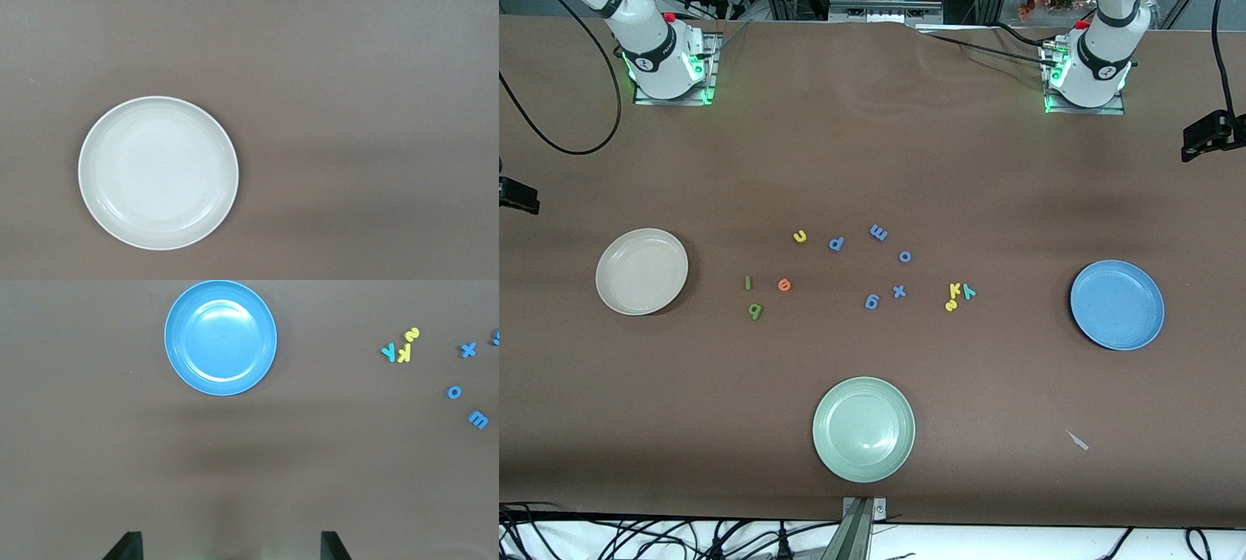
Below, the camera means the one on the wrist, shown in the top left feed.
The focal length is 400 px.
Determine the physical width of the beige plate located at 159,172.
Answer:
It measures about 20.0 cm.
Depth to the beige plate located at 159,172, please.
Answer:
Roughly 51.0 cm from the viewpoint.
